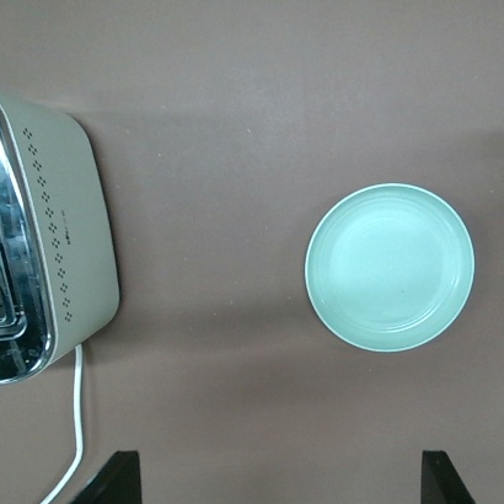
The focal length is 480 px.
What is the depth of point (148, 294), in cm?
56.9
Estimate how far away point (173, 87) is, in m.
0.529
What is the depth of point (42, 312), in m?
0.390
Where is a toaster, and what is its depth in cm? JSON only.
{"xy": [11, 220], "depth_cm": 37.0}
